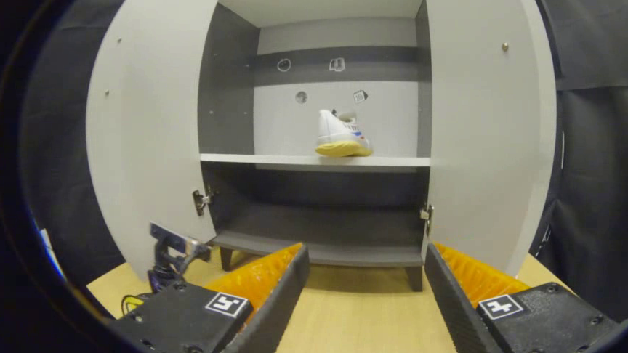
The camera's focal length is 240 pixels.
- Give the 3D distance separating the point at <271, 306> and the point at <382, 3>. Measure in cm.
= 70.4
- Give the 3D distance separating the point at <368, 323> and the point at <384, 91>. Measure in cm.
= 63.7
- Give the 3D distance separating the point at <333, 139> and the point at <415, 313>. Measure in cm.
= 41.0
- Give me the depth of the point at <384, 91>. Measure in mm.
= 573
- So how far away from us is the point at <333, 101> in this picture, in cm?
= 62.3
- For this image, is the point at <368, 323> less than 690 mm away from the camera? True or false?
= True
